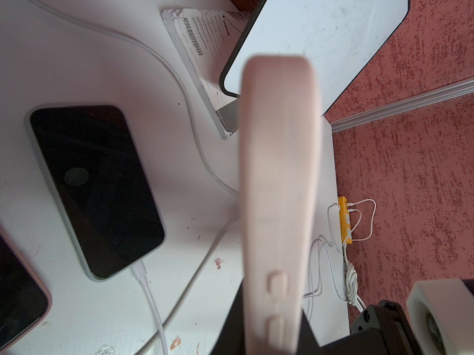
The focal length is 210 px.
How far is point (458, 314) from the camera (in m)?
0.088
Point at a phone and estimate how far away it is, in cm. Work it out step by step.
Location: (90, 163)
Edges: (70, 106), (127, 266)
Size in the image = sqrt((127 - 70)**2 + (266 - 106)**2) = 170 px
Real size ~ 14.7 cm
Distance from the camera = focal length * real size / size in the image = 210 * 14.7 / 170 = 18.2 cm
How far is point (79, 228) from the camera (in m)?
0.179
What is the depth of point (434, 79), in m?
0.686
